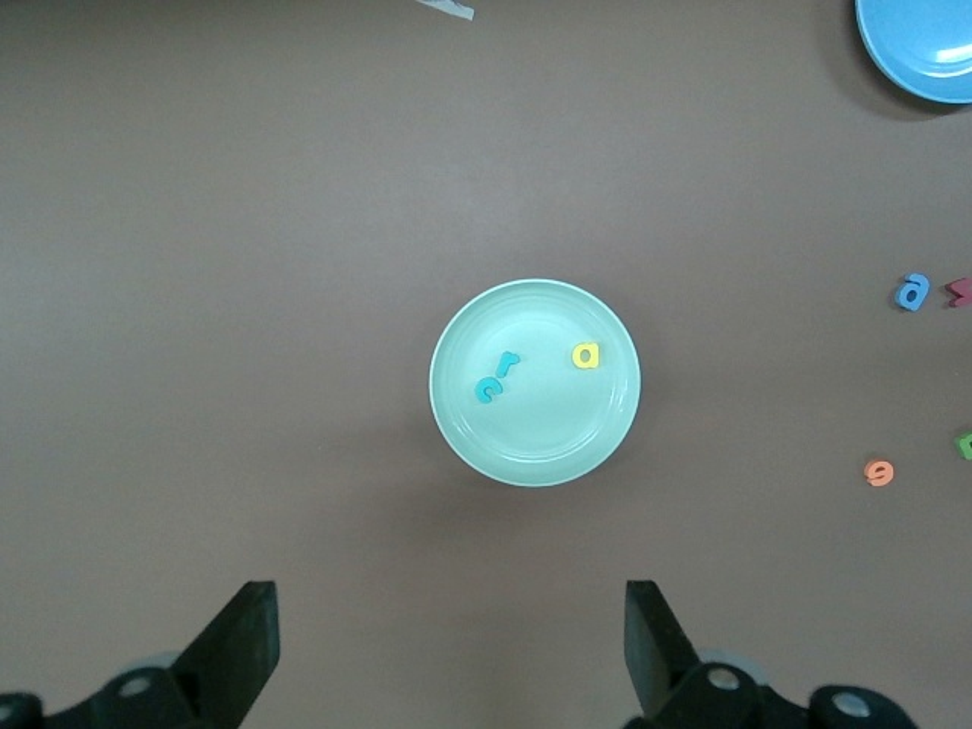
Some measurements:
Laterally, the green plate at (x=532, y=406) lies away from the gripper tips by 5.0 centimeters to the right.
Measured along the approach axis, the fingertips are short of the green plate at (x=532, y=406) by 41.0 centimeters.
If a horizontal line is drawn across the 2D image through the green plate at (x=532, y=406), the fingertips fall below it.
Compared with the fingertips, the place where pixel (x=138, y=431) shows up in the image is higher.
